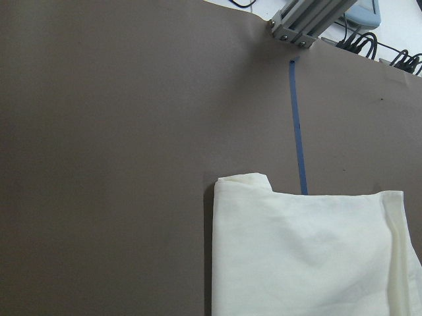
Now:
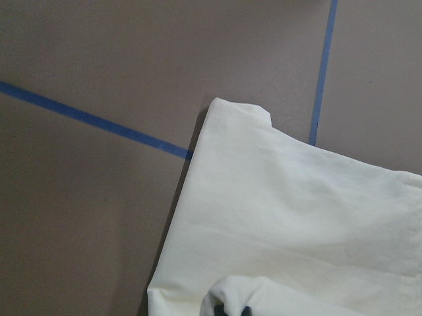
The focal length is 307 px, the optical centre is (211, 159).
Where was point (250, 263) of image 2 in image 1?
out of view
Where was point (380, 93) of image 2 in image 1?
[353, 177]
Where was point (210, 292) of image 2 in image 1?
out of view
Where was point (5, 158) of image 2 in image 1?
out of view
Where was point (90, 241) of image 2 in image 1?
out of view
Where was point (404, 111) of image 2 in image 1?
[376, 188]
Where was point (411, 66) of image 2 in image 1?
[370, 138]
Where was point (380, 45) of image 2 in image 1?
[341, 125]
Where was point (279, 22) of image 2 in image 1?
[251, 134]
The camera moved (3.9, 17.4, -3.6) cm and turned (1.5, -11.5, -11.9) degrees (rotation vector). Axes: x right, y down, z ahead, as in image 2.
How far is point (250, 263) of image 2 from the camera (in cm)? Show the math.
Same point in image 1: out of view, so can't triangulate
Depth by eye ≈ 29.8 cm
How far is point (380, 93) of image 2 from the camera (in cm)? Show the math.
Same point in image 1: (353, 177)
Lens distortion: small
With the camera's turn undone = (353, 177) rotated by (-1.5, 11.5, 11.9) degrees = (428, 227)
Shift in y = 227 − 93 = 134 px
Pixels from centre = 227 − 159 = 68 px
Depth = (focal length × move down − pixels from centre × move ahead) ÷ shift = (307 × 17.4 − 68 × (-3.6)) ÷ 134 = (5341.8 − (-244.8)) ÷ 134 = 5586.6 ÷ 134 = 41.7 cm
